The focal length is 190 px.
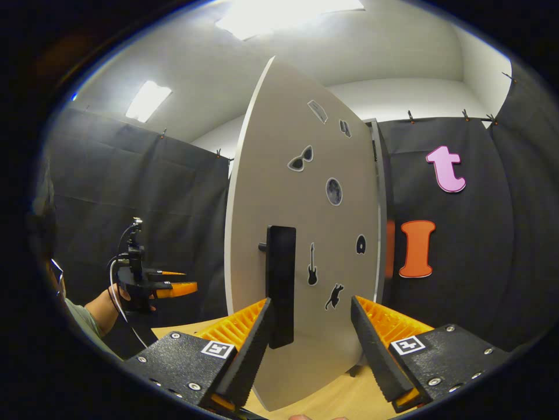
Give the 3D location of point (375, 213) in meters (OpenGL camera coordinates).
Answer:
(0.225, -0.009, -0.396)

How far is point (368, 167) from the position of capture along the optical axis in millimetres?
404

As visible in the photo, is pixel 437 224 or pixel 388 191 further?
pixel 437 224

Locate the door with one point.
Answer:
(307, 193)

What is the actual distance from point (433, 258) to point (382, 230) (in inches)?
20.51

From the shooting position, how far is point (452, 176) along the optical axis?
584 millimetres

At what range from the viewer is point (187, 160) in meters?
1.44

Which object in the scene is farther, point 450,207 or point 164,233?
point 164,233

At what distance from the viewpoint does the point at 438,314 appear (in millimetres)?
484

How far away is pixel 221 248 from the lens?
1.14 metres

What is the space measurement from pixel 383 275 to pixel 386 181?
0.889ft

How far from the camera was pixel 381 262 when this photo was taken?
355 mm

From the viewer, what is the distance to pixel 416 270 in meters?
0.62

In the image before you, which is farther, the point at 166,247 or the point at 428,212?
the point at 166,247

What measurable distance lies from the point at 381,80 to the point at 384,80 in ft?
0.11

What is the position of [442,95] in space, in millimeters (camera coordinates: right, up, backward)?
(1737, 1527, -1095)

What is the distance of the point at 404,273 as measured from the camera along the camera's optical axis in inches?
25.76

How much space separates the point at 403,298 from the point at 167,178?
5.770 feet
